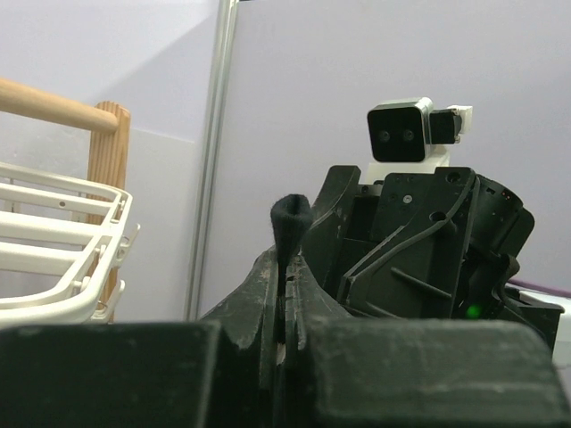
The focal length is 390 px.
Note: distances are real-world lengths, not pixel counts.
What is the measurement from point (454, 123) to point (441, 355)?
0.827 feet

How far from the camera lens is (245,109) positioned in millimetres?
911

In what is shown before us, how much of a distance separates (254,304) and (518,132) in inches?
28.65

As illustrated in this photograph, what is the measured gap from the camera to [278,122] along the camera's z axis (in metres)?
0.87

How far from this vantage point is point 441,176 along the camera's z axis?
0.23 m

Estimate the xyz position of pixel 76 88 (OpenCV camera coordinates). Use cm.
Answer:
(-35.3, -21.1, 64.7)

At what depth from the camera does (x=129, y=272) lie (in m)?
0.79

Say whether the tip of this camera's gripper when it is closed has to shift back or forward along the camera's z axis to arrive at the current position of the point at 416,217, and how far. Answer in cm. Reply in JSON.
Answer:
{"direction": "forward", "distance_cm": 6.0}

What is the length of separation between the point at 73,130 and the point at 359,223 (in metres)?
0.56

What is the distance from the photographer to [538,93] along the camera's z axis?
654 mm

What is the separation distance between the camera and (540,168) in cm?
65.3

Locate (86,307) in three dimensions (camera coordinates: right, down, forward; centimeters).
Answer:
(-9.0, 4.2, 17.3)

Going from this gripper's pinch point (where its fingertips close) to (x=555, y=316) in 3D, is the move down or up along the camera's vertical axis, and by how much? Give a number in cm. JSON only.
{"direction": "down", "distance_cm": 6.3}

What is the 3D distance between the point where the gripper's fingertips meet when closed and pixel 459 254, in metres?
0.11

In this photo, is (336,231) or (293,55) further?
(293,55)

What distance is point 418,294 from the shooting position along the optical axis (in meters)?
0.20

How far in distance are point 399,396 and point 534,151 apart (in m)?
0.76

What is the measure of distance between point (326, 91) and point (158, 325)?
842 mm

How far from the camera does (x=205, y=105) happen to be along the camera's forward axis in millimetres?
922

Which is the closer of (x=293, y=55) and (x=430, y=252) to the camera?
(x=430, y=252)

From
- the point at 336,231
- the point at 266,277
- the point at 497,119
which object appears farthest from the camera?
the point at 497,119

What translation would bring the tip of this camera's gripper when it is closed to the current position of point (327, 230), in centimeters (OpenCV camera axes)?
(2.8, -0.9, 8.9)

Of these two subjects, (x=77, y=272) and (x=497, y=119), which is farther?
(x=497, y=119)

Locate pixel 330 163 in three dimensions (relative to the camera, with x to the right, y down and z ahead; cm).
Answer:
(9.6, -10.7, 82.1)

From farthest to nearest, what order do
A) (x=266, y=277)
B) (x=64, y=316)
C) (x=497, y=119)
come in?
(x=497, y=119)
(x=64, y=316)
(x=266, y=277)

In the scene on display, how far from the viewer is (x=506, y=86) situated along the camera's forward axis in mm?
675

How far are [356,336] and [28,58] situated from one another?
0.72 m
